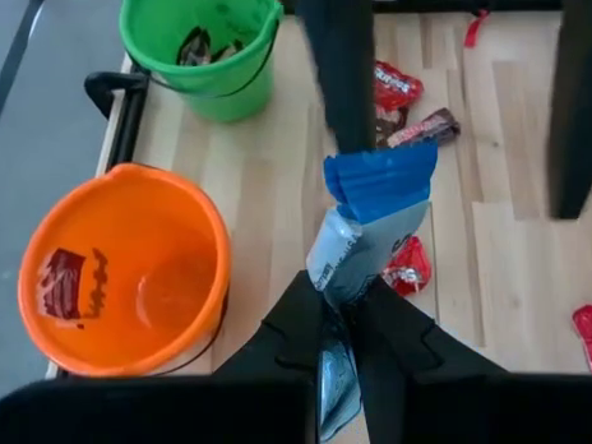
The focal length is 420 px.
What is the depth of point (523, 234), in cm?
44.1
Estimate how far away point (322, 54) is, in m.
0.096
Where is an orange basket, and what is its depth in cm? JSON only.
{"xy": [123, 282], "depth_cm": 42.5}
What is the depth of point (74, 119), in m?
1.564
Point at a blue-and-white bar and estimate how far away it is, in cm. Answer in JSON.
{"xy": [369, 221], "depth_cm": 8.3}
